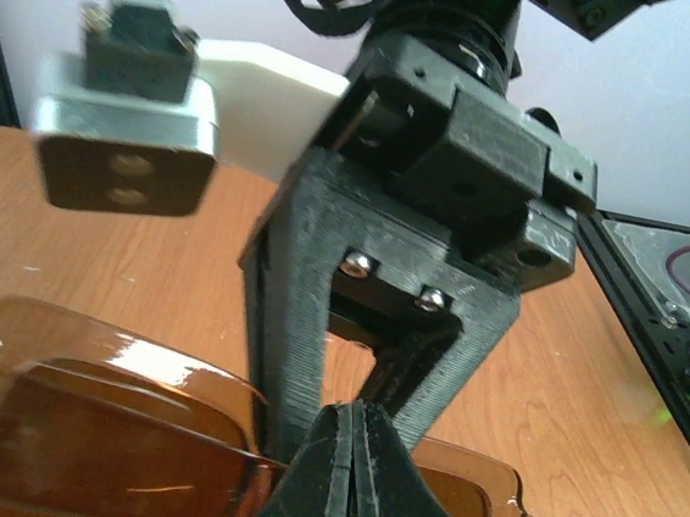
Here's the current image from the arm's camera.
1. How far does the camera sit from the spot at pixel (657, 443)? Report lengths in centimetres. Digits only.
40.0
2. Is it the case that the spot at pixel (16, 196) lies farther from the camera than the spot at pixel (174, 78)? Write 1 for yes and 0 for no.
1
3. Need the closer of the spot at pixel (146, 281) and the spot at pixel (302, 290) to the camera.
spot at pixel (302, 290)
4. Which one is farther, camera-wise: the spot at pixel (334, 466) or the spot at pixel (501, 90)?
spot at pixel (501, 90)
